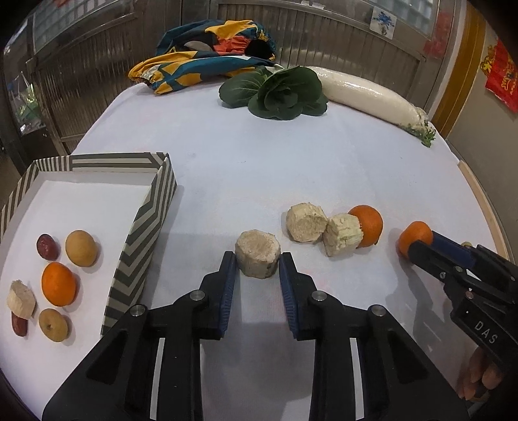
Which has fewer pixel columns between it and the image's right edge: the pale cut chunk located at 257,257 or the orange located at 367,224? the orange
Which side of the long white radish located at 365,94 would I tap, left or right as seen in the image, to move it closer to the pale cut chunk located at 257,257? right
To fix the centring error on the long white radish located at 365,94, should the camera be rotated left or right? right
